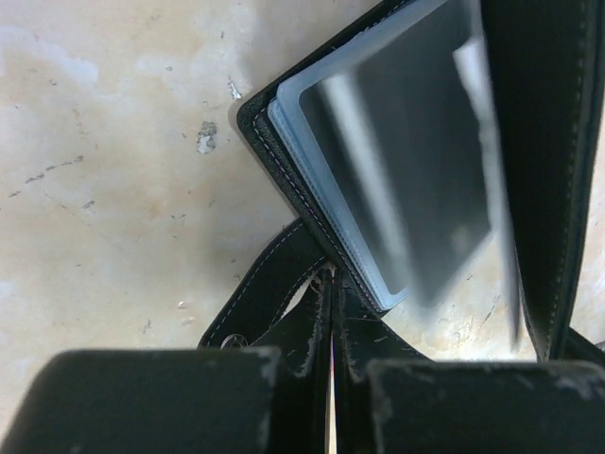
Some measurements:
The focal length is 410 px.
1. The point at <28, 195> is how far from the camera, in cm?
10.3
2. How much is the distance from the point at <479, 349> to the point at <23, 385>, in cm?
20.4
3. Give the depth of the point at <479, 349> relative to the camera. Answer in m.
0.219
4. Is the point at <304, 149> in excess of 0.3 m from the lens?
no
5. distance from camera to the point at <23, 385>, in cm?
12.1
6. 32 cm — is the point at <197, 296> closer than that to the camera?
yes
